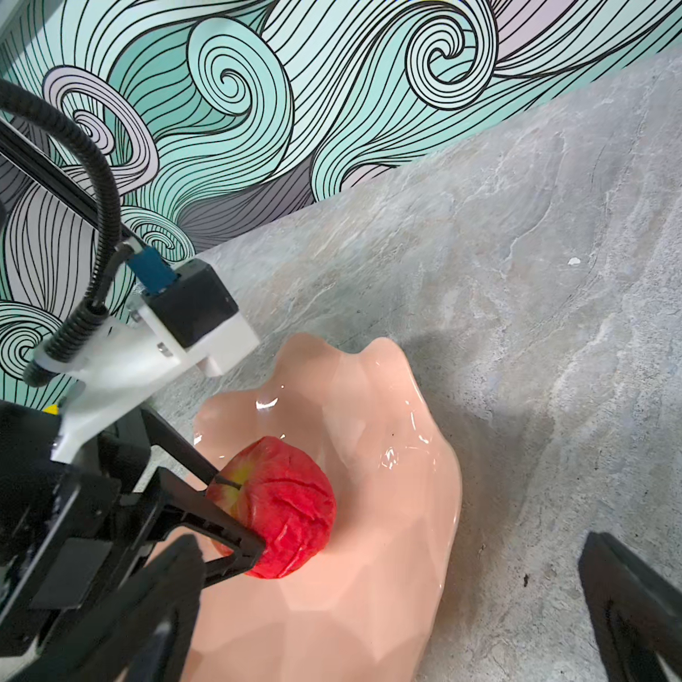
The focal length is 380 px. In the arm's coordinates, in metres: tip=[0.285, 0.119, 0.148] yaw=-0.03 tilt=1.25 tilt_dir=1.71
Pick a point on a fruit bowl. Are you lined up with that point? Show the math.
Fruit bowl: at (339, 621)
Going straight down, the gripper lands at: (523, 633)
Gap right in the image ≈ -0.103 m
Gap up in the image ≈ 0.011 m
Image right, in the arm's axes = (cos(yaw), sin(yaw)) = (cos(-0.03), sin(-0.03)) = (1.000, -0.030)
Image up, in the arm's axes = (-sin(yaw), cos(yaw)) = (0.030, 1.000)
Move = gap right × image right + gap up × image up = -0.103 × (1.000, -0.030) + 0.011 × (0.030, 1.000) = (-0.103, 0.014) m
Target = tip + move = (0.285, 0.119) + (-0.103, 0.014) = (0.182, 0.133) m
Distance to move = √((-0.103)² + 0.014²) = 0.104 m
Lined up (within 0.02 m)? 0.104 ≥ 0.02, so no
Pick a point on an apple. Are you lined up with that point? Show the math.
Apple: at (278, 498)
Going straight down, the gripper lands at: (523, 633)
Gap right in the image ≈ -0.109 m
Gap up in the image ≈ 0.058 m
Image right, in the arm's axes = (cos(yaw), sin(yaw)) = (cos(-0.03), sin(-0.03)) = (1.000, -0.030)
Image up, in the arm's axes = (-sin(yaw), cos(yaw)) = (0.030, 1.000)
Move = gap right × image right + gap up × image up = -0.109 × (1.000, -0.030) + 0.058 × (0.030, 1.000) = (-0.107, 0.061) m
Target = tip + move = (0.285, 0.119) + (-0.107, 0.061) = (0.178, 0.180) m
Distance to move = √((-0.107)² + 0.061²) = 0.123 m
Lined up (within 0.02 m)? 0.123 ≥ 0.02, so no
